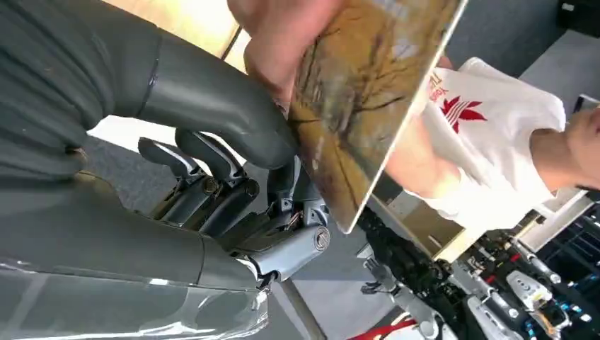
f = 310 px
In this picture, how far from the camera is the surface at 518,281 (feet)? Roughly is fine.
11
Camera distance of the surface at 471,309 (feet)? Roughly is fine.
5
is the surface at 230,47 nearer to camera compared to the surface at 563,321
yes
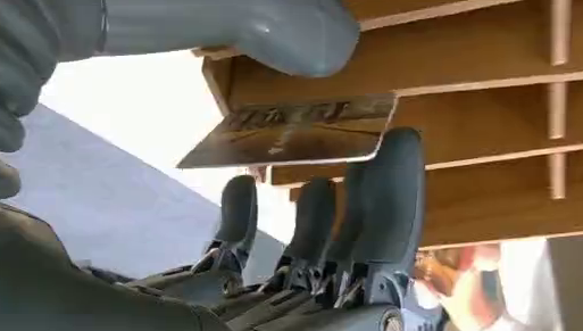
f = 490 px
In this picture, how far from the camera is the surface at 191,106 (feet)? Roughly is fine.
1
